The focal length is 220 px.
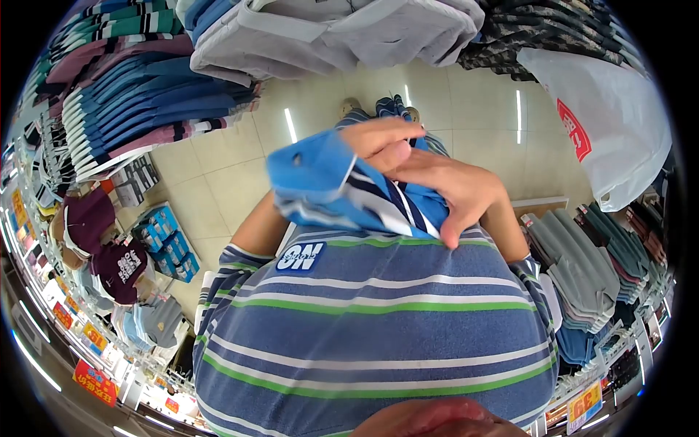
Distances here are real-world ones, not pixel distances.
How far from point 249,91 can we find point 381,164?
877 millimetres

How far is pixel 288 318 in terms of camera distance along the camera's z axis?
6.77 inches

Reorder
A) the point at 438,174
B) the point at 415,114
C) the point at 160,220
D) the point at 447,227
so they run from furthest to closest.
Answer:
the point at 160,220 > the point at 415,114 > the point at 438,174 > the point at 447,227

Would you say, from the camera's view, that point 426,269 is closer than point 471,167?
Yes

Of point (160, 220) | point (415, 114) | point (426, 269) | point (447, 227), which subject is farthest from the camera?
point (160, 220)

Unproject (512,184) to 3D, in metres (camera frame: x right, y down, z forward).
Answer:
(1.203, -0.273, 1.203)

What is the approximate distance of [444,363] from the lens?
13.5 centimetres

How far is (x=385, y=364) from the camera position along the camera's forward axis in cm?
13.9

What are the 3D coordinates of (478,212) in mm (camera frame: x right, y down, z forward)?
(152, -13, 212)

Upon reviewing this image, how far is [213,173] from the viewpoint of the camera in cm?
150.9

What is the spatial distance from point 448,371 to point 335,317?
10.3 centimetres

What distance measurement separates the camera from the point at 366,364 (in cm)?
14.1

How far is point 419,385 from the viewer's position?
0.126 metres

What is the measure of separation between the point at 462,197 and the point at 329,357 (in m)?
0.204

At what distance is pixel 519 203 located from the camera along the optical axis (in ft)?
4.095

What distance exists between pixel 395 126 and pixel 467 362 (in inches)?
10.04

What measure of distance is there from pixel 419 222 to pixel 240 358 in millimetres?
209

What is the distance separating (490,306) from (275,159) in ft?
0.806

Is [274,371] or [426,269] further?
[426,269]

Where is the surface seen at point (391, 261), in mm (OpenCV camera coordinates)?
(46, 34, 195)

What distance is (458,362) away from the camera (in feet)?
0.437

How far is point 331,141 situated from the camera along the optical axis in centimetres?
20.6
